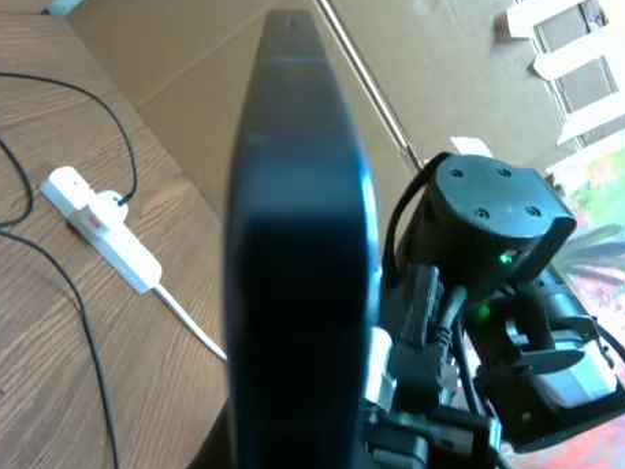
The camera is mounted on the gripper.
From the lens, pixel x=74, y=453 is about forty-three centimetres away.
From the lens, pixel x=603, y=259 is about one hundred eight centimetres away.
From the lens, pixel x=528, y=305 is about twenty-six centimetres away.
